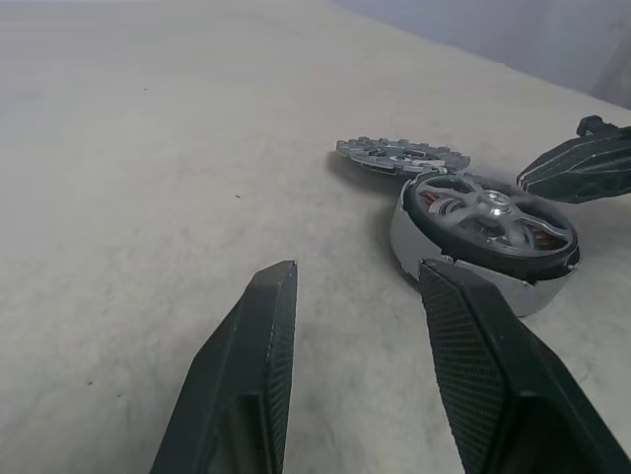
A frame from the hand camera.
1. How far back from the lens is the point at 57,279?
about 6.2 in
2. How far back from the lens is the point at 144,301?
about 6.2 in
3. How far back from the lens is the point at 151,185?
about 8.1 in
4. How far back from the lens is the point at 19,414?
about 4.7 in
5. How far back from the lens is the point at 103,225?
about 7.1 in
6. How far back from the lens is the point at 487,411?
about 2.6 in
